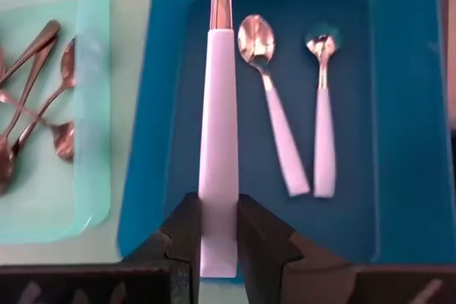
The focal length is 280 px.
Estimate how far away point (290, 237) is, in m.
0.07
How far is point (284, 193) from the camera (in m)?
0.22
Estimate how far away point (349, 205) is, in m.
0.21
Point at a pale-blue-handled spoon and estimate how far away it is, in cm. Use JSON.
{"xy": [218, 129], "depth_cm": 10.9}
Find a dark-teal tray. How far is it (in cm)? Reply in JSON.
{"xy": [406, 129], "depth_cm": 18.8}
